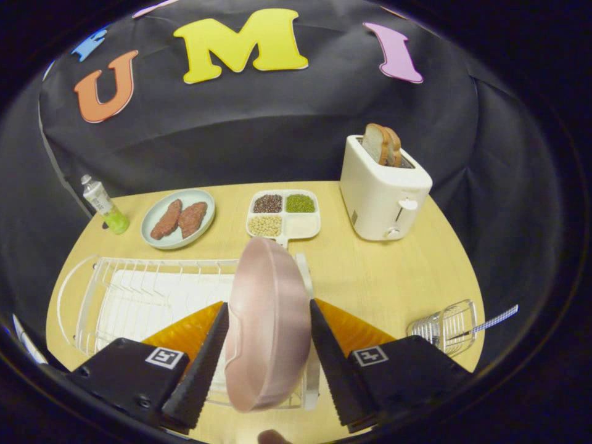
**Question:** How far off is the wooden bench at 380,277 from whoever took this picture (inches)?
**Answer:** about 13.8 inches

**Question:** From the camera, how far is pixel 139,183 (inches)?
**Answer:** about 22.7 inches

**Question:** Is the small bottle at 105,205 in excess of 10 inches from the lens?
**Answer:** yes

**Question:** Tell me whether pixel 193,134 is closer to the camera than the white toaster at 383,191.
**Answer:** no

**Question:** How far does the camera sit from pixel 392,332 (inches)?
**Answer:** about 10.3 inches

**Question:** Is pixel 122,230 nearer to the camera than pixel 384,214, or the other way round?
**Answer:** pixel 384,214

**Question:** Please tell me the depth of pixel 149,240 as seen from the camera. Use inches.
**Answer:** about 15.0 inches

